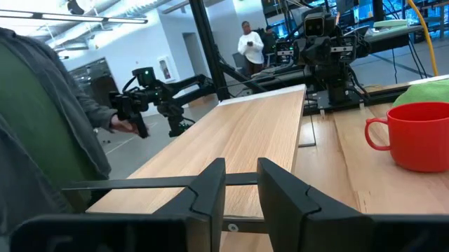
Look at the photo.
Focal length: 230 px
How far left or right should I steer the arm to line up with the red mug @ x=418, y=136 in inches?
11 inches to the right
Tell me the distance from the viewpoint to the red mug @ x=418, y=136. I need it in inches.
13 inches
